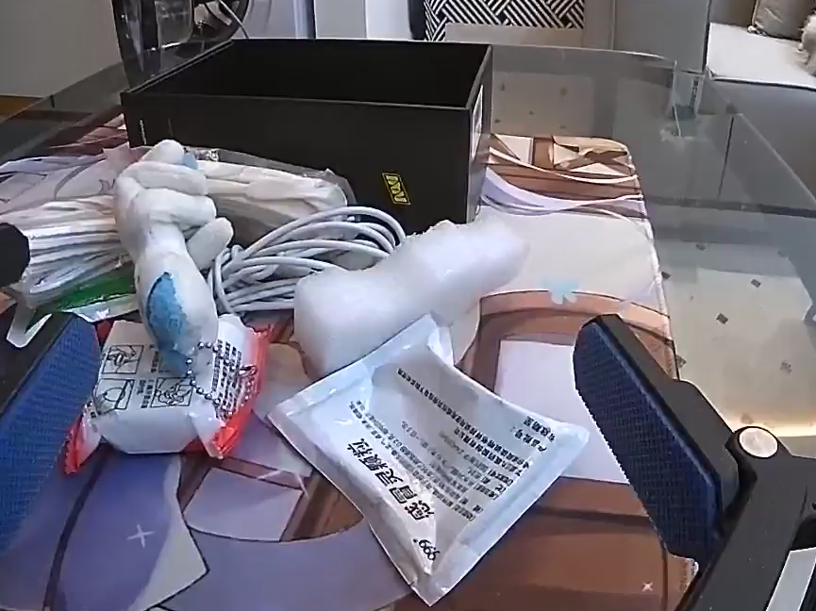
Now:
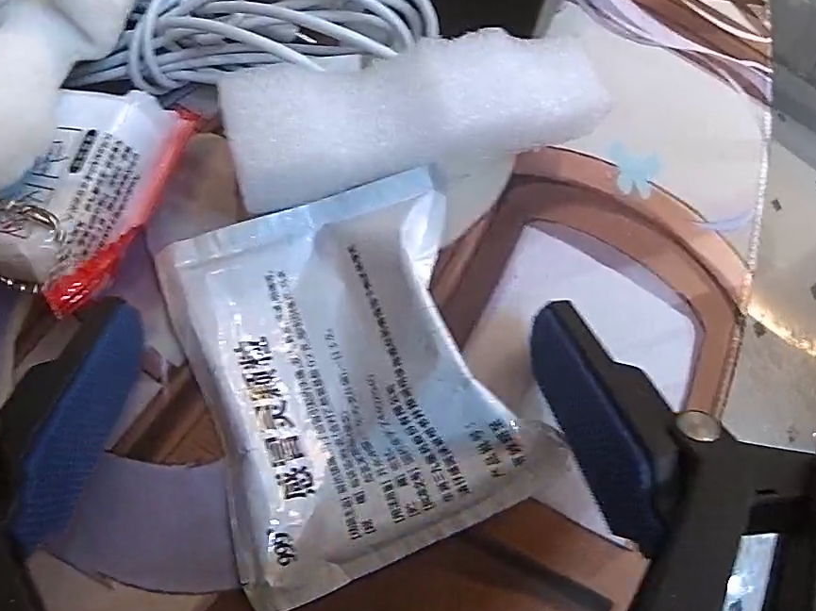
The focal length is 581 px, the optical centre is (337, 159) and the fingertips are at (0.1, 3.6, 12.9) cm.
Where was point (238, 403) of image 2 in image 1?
[363, 474]
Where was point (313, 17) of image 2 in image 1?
[333, 242]
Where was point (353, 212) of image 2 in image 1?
[390, 356]
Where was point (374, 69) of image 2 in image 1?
[380, 263]
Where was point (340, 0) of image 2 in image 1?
[342, 232]
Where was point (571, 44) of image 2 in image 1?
[493, 220]
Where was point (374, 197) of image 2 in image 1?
[401, 343]
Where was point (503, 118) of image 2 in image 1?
[466, 268]
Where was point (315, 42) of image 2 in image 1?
[337, 260]
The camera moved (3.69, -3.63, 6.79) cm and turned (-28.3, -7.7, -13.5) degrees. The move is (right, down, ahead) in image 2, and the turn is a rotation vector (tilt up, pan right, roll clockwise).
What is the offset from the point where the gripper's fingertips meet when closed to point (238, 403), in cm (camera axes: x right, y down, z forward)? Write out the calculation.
Match in image 1: (363, 474)
Lens distortion: too large to triangulate
Estimated depth ≈ 10.8 cm
Right of the camera ≈ -2.0 cm
Down from the camera ≈ 4.9 cm
Offset = (right, down, depth) - fingertips = (-2.0, 4.9, 10.8) - (0.1, 3.6, 12.9) = (-2.1, 1.3, -2.1) cm
Between the fingers? maybe
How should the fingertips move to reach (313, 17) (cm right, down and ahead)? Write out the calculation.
Match in image 1: (333, 242)
Lens distortion: small
Without the rotation = (333, 242) rotated by (28.3, 7.7, 13.5) degrees = (430, -46)
Parallax in x = 430 - 313 = 117 px
Pixels from centre = 430 - 337 = 93 px
Depth = (focal length * move right - pixels from centre * move ahead) / parallax = (581 * 3.69 - 93 * 6.79) / 117 = (2143.89 - 631.47) / 117 = 1512.42 / 117 = 12.9 cm
Right of the camera = (x - centre x) * depth / focal length = (313 - 337) * 12.9 / 581 = -0.5 cm
Down from the camera = (y - centre y) * depth / focal length = (17 - 159) * 12.9 / 581 = -3.2 cm
Offset = (right, down, depth) - fingertips = (-0.5, -3.2, 12.9) - (0.1, 3.6, 12.9) = (-0.6, -6.8, 0.0) cm
Between the fingers? no
